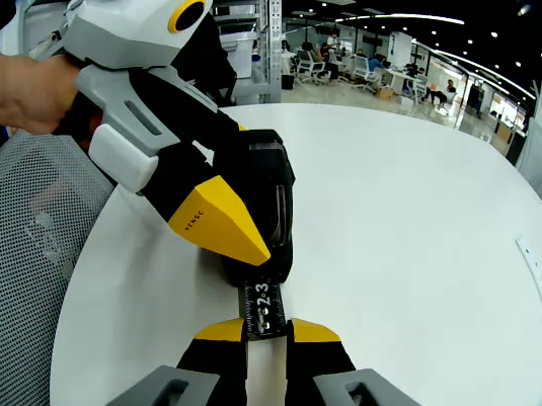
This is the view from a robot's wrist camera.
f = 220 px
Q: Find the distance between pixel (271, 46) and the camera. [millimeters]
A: It's about 771 mm away.
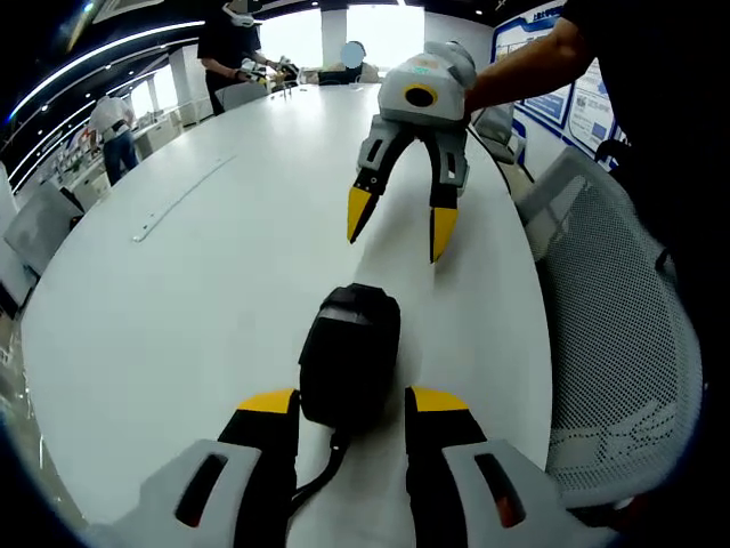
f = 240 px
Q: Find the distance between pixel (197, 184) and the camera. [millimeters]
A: It's about 387 mm away.
